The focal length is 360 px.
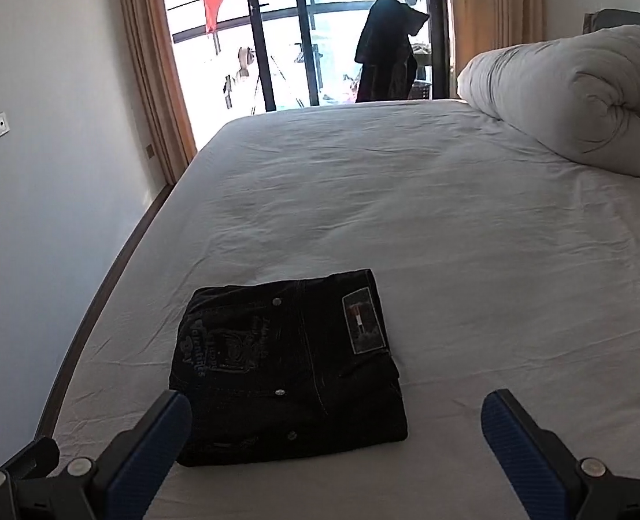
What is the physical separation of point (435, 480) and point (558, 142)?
1078 millimetres

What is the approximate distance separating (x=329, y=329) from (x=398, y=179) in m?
0.532

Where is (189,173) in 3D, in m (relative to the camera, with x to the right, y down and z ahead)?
(-0.380, -0.257, 0.971)

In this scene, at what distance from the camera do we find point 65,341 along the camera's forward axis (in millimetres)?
1244

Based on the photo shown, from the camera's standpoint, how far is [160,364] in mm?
425

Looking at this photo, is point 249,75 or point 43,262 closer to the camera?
point 43,262

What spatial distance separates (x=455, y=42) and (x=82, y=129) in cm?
257.3

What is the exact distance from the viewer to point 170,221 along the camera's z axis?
74.6cm

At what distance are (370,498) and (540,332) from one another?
1.011ft

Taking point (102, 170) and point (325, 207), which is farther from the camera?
point (102, 170)

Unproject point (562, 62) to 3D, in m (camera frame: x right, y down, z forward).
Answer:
(0.723, -0.620, 0.767)

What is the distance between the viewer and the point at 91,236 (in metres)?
1.502

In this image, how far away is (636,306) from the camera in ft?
1.338

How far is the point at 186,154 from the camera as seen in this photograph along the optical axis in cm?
229.3

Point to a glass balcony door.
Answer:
[306,3]

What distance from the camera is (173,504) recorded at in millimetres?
259

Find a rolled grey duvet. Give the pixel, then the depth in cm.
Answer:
(566,113), 80.4 cm

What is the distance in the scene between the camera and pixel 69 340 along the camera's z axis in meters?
1.300
